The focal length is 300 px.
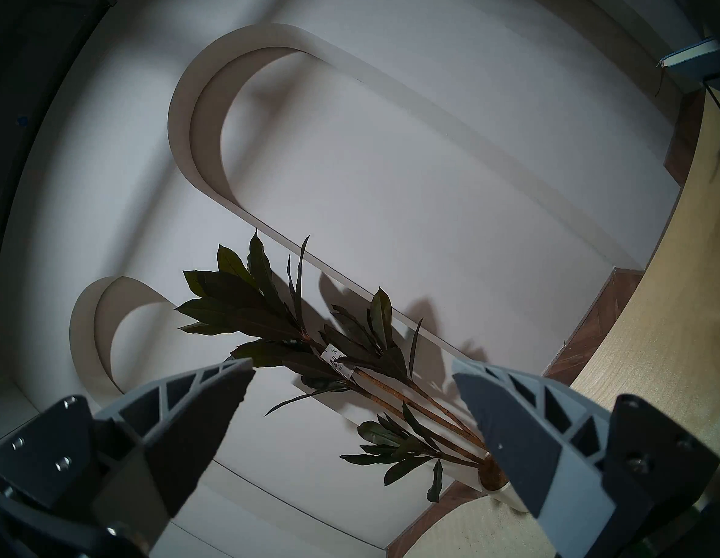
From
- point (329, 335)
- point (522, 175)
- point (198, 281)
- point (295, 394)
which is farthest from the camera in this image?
point (295, 394)

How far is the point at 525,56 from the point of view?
106.3cm

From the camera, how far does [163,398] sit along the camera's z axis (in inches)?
2.74

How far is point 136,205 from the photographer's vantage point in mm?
1185

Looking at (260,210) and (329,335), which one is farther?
(260,210)

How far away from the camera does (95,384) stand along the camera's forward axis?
53.72 inches

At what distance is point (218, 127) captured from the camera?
4.341 feet

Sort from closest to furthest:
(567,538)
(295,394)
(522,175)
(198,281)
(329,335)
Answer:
(567,538) → (198,281) → (329,335) → (522,175) → (295,394)

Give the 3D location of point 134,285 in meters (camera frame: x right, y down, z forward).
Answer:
(-1.182, 0.031, 1.415)

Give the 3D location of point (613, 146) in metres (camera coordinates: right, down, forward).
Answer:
(1.116, -0.582, 1.100)

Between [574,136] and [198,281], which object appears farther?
[574,136]

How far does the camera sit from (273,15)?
1.074 m

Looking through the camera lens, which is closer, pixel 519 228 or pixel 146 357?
pixel 519 228

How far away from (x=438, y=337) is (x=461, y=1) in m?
1.502

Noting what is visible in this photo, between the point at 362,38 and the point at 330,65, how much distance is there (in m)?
0.232

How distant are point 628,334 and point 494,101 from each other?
109.8cm

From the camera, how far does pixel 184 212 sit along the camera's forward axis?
1.180m

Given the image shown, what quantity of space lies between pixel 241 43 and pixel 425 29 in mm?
814

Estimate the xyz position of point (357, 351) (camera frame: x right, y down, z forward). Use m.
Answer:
(-0.009, 0.262, 1.071)

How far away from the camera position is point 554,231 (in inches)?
52.00

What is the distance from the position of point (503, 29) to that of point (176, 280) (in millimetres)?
1764

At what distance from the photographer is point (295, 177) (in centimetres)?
134.2

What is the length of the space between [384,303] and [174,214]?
956 mm
